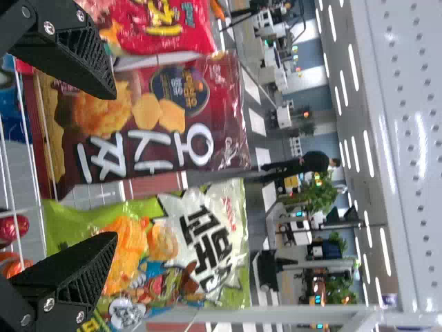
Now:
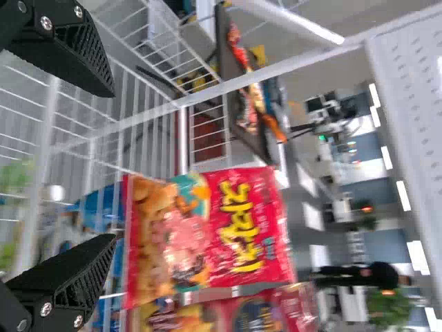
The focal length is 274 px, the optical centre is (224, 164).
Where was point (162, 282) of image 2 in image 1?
hidden
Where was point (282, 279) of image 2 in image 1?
[205, 46]
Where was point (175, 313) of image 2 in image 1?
hidden
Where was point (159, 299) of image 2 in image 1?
hidden
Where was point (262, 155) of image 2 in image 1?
hidden
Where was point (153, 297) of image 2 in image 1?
hidden
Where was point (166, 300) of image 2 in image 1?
hidden
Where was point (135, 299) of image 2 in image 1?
hidden
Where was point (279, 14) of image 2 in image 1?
out of view
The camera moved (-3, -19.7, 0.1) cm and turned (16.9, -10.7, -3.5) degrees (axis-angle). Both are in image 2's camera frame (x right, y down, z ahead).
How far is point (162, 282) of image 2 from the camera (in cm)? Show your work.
In image 1: hidden, so can't triangulate
Depth ≈ 33.6 cm
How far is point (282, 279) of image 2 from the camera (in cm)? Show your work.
In image 1: (205, 46)
Lens distortion: small
With the camera's turn undone = (205, 46) rotated by (-16.9, 10.7, 3.5) degrees = (261, 134)
Shift in y = 134 - 279 = -145 px
Pixels from centre = 134 - 164 = -30 px
Depth = (focal length * move down - pixels from centre * move ahead) / shift = (274 * (-19.7) - (-30) * 0.1) / (-145) = (-5397.8 - (-3)) / (-145) = -5394.8 / (-145) = 37.2 cm
